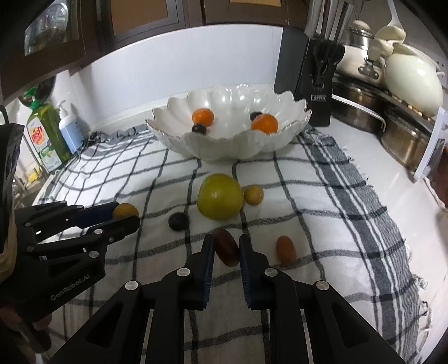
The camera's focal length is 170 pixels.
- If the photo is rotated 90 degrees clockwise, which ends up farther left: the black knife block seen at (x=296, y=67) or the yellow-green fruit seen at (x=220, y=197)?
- the yellow-green fruit
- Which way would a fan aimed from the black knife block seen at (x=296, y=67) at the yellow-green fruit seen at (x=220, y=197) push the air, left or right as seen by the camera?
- left
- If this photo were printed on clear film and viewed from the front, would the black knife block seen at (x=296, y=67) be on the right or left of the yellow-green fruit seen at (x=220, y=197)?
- right
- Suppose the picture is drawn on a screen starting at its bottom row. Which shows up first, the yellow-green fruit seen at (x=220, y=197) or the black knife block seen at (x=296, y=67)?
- the yellow-green fruit
